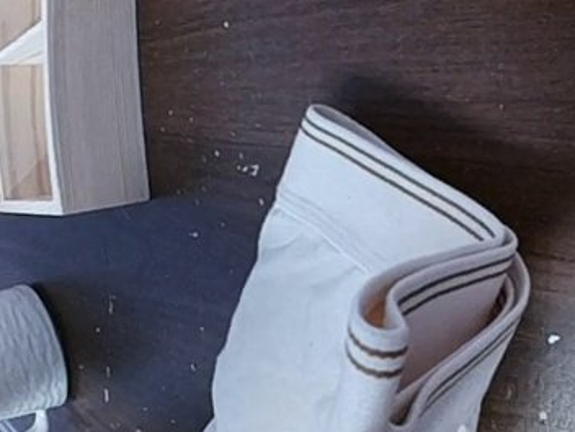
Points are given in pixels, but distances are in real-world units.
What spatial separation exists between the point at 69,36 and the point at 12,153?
10.1 centimetres

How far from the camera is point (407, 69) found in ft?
0.529

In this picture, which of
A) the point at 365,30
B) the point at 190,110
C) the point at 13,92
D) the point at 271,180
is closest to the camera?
the point at 365,30

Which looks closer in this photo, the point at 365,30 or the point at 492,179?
the point at 492,179

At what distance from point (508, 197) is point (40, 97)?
27.7 cm

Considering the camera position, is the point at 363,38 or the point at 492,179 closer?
the point at 492,179

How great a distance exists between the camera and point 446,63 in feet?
0.498

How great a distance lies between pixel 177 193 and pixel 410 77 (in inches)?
5.20

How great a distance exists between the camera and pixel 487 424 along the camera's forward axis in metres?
0.161

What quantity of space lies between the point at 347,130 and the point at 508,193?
5.1 centimetres

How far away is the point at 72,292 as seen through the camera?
36.3cm

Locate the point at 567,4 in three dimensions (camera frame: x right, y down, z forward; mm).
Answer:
(72, -55, 124)

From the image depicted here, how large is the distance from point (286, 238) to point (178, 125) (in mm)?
85

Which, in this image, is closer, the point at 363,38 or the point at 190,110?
the point at 363,38

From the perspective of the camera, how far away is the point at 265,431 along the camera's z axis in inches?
8.62

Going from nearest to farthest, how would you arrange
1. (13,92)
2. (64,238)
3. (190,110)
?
1. (190,110)
2. (13,92)
3. (64,238)

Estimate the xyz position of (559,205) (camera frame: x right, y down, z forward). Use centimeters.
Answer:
(7.2, -0.2, 13.6)

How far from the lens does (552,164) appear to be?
13.5 cm

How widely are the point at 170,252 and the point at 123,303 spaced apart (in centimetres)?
6.8

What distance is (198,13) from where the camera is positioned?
0.226 m

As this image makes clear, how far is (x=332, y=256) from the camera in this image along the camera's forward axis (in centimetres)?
18.2

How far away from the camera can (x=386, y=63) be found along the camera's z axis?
16.6 cm

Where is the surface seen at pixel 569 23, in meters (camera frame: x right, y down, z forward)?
(0.072, -0.050, 0.125)
